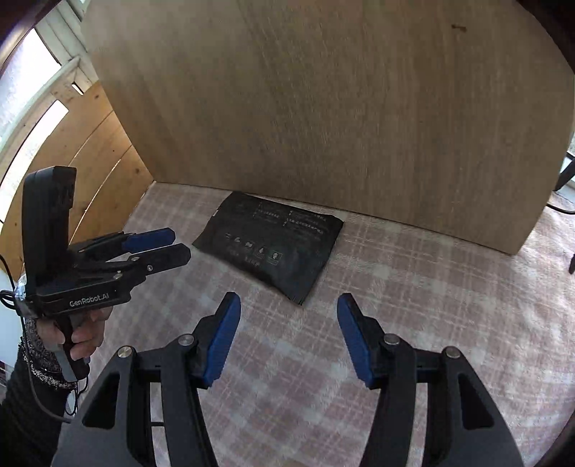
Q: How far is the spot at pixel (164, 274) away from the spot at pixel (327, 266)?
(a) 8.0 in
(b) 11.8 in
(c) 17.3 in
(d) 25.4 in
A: a
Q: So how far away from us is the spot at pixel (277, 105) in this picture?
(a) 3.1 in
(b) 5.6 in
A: b
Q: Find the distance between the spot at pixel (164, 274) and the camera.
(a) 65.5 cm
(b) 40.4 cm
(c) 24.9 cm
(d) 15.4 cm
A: c
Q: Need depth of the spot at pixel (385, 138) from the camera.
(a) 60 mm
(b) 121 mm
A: b
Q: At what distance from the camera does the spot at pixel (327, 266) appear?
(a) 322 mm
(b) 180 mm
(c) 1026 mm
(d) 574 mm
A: b
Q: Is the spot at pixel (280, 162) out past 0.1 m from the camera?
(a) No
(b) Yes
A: b
